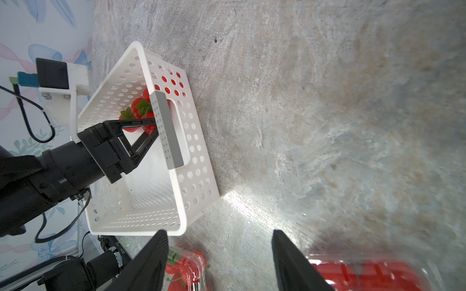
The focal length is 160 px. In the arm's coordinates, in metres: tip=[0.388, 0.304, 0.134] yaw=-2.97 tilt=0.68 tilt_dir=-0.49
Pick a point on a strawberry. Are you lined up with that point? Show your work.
Strawberry: at (149, 128)
Going straight down, the gripper lands at: (277, 185)
Offset right in the picture: about -0.193 m
Offset up in the picture: about 0.064 m
Picture right, in the arm's axes = (cos(yaw), sin(yaw)) = (cos(-2.97), sin(-2.97)) = (-0.985, -0.171)
Picture up, in the arm's axes = (-sin(yaw), cos(yaw)) = (0.171, -0.985)
Move = offset right * picture right + offset up * picture up = -0.193 * (-0.985, -0.171) + 0.064 * (0.171, -0.985) = (0.201, -0.030) m
New position = tip + move = (0.388, 0.304) + (0.201, -0.030) = (0.589, 0.274) m
Length of the move = sqrt(0.201^2 + (-0.030)^2) = 0.203 m
Lined up (within 0.02 m)? 0.203 >= 0.02, so no
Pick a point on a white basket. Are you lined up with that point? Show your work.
White basket: at (157, 198)
Going straight down, the gripper lands at: (277, 185)
Offset right in the picture: about -0.229 m
Offset up in the picture: about -0.063 m
Picture right, in the arm's axes = (cos(yaw), sin(yaw)) = (cos(-2.97), sin(-2.97)) = (-0.985, -0.171)
Picture up, in the arm's axes = (-sin(yaw), cos(yaw)) = (0.171, -0.985)
Move = offset right * picture right + offset up * picture up = -0.229 * (-0.985, -0.171) + (-0.063) * (0.171, -0.985) = (0.215, 0.101) m
New position = tip + move = (0.388, 0.304) + (0.215, 0.101) = (0.603, 0.405) m
Length of the move = sqrt(0.215^2 + 0.101^2) = 0.238 m
Lined up (within 0.02 m)? 0.238 >= 0.02, so no
